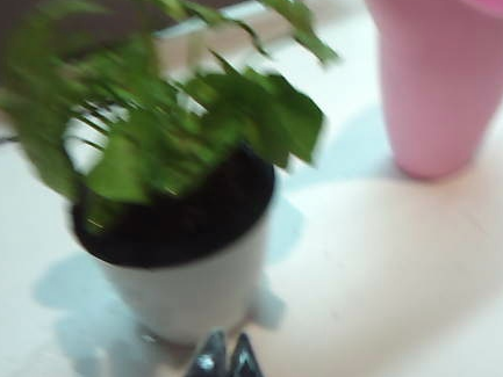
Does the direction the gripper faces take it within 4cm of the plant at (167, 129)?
No.

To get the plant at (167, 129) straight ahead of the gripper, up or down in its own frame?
Down.

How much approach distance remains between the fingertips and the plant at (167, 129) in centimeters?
16.8cm.

